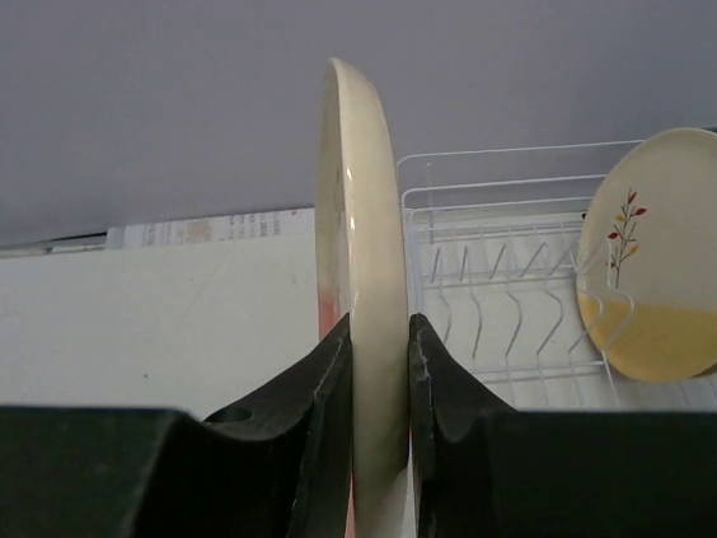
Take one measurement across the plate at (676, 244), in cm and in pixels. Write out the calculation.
Actual size ≈ 20.0 cm
Edge pixels: (675, 130), (675, 379)
Size in pixels = 379 - 130 = 249 px
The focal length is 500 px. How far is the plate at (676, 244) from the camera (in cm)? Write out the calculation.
Depth = focal length * actual size / size in pixels = 500 * 20.0 / 249 = 40.2 cm
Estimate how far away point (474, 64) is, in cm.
47.5
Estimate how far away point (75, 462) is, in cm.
3.2
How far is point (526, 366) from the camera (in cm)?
47.6
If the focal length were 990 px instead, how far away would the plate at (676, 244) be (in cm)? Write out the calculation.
Depth = focal length * actual size / size in pixels = 990 * 20.0 / 249 = 79.5 cm
